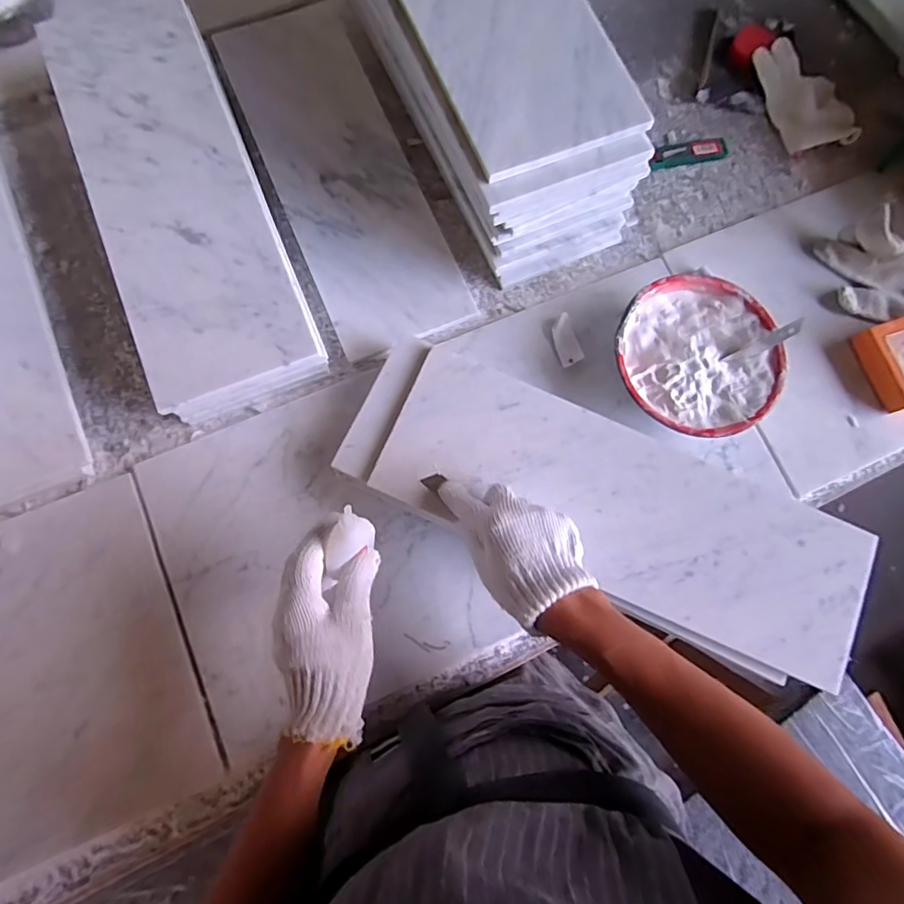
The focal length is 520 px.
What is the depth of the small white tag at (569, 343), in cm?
56.3
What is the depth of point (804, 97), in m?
0.637
